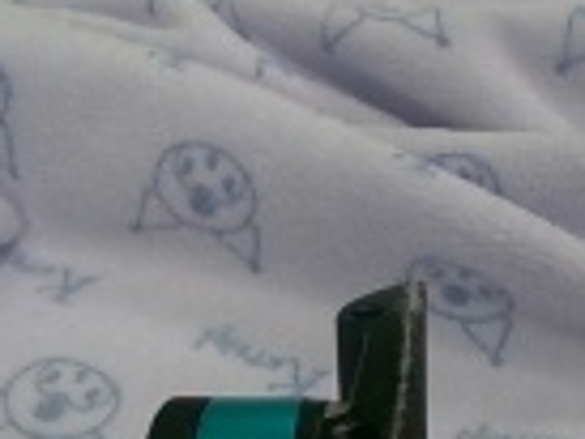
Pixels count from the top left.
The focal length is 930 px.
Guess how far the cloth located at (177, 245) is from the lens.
Estimated at 19.0 centimetres.

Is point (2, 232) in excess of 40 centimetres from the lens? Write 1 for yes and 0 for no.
0

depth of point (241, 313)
18.4 centimetres from the camera.

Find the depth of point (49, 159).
I'd say 19.4 centimetres.

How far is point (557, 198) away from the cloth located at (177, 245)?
They're about 7.6 centimetres apart.

